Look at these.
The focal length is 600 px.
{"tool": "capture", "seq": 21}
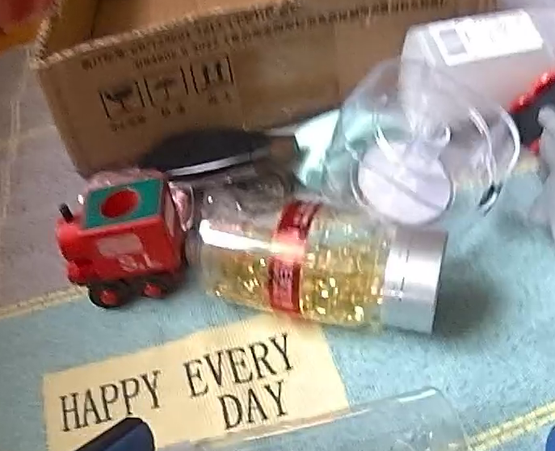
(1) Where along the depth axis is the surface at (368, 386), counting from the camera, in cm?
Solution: 21.6 cm
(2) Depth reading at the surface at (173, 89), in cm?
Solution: 30.1 cm
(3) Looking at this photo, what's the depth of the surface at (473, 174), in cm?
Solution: 23.8 cm
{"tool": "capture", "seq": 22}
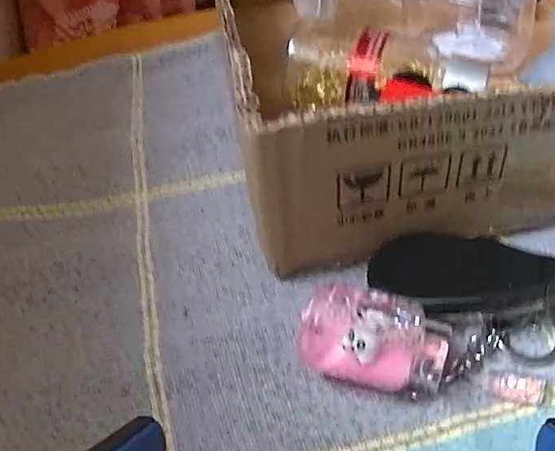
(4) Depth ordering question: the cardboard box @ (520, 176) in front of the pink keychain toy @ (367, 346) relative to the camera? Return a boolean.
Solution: false
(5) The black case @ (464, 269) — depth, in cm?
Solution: 21.8 cm
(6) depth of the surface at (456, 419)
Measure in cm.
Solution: 19.5 cm
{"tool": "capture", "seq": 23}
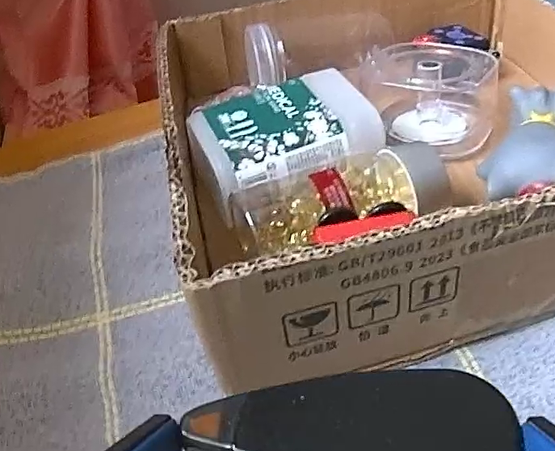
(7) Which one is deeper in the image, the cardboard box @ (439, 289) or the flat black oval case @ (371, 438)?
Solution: the cardboard box
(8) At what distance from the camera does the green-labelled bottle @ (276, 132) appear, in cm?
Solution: 27.4 cm
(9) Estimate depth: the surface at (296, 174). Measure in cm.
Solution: 26.3 cm
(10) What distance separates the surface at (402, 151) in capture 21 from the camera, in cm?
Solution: 24.0 cm
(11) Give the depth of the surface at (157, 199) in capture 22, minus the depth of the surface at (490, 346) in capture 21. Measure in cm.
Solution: 6.5 cm
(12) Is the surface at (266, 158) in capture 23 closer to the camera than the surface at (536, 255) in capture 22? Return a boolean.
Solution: false
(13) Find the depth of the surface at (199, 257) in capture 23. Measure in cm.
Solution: 20.6 cm
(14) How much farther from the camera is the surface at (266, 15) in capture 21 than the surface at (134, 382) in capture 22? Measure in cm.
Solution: 7.1 cm
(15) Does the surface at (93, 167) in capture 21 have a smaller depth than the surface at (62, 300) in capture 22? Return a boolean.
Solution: false
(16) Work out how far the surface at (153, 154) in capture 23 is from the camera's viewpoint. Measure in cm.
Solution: 38.1 cm
